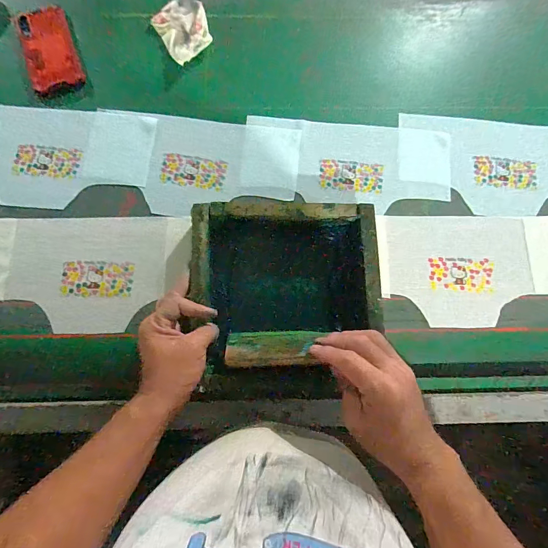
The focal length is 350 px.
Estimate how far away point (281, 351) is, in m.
0.411
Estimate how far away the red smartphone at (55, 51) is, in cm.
57.8
